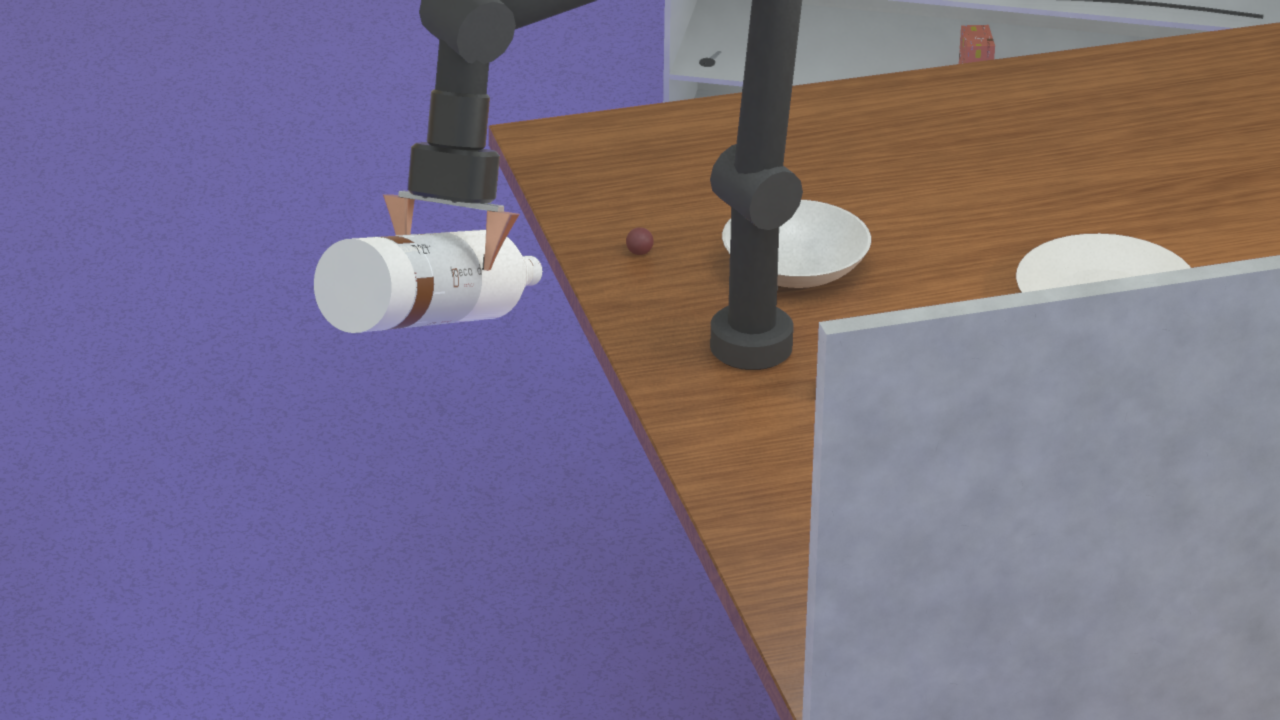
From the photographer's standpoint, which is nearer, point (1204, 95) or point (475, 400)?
point (1204, 95)

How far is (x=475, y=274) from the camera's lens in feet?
12.334

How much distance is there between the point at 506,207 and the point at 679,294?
1.412 m

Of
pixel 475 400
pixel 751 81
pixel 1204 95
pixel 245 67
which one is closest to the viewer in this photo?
pixel 751 81

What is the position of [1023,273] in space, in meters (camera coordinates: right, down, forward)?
(0.408, -0.092, 4.173)

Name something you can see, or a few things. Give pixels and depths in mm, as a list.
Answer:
- bottle (419, 281): 3676 mm

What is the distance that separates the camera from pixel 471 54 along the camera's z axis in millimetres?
3736

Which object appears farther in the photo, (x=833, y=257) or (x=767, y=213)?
(x=833, y=257)

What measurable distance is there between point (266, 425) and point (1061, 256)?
1.292 metres

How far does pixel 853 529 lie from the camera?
3.369 meters

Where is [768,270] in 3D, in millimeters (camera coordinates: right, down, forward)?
(131, -91, 4004)

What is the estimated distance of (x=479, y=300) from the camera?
377.6 centimetres

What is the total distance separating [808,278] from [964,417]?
81.4cm

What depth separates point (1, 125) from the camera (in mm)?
5738

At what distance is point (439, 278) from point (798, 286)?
1.883 feet

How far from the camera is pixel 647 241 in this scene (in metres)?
4.220

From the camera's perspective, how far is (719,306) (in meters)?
4.151

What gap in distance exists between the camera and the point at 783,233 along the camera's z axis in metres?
4.256
